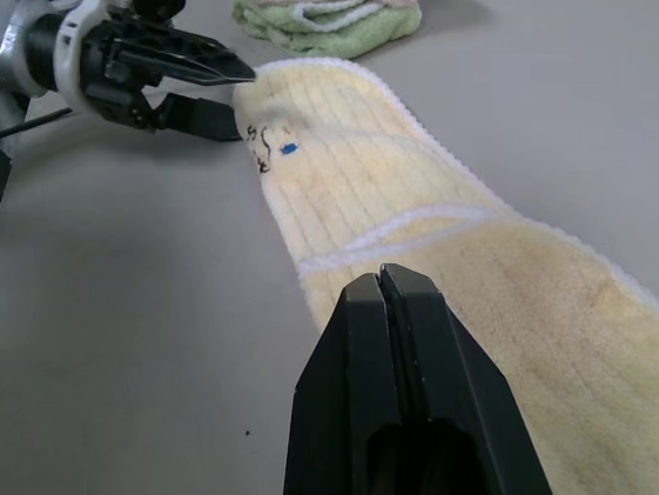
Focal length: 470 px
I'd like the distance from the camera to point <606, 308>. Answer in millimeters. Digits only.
180
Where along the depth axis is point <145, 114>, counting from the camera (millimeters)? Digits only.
314
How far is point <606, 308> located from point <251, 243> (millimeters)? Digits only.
179
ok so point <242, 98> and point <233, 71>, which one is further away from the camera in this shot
point <242, 98>
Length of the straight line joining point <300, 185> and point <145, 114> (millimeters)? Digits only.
127
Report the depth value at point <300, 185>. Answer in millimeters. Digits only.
273
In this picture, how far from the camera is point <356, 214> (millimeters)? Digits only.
250
